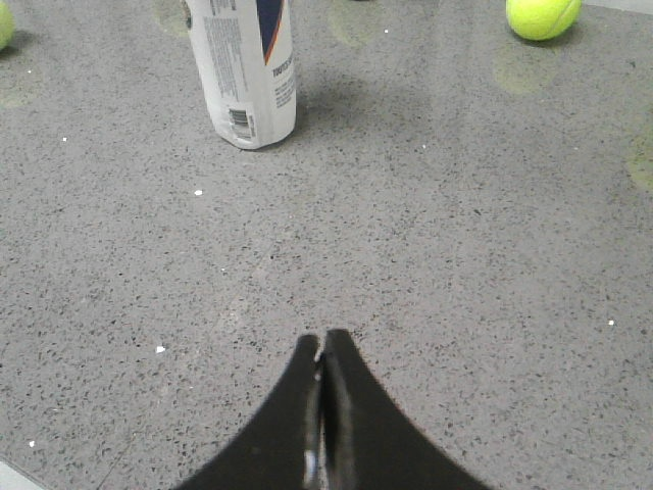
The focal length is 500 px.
Prompt: Give me the depth of point (127, 62). In cm, please. A rough figure will do. Return JSON.
Response: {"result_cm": 52}

Prompt: Give me the depth of point (219, 275). In cm, please. A rough figure will do. Return JSON.
Response: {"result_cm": 34}

Prompt: Give me the depth of point (579, 277). In cm, please. A rough figure will do. Return JSON.
Response: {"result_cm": 33}

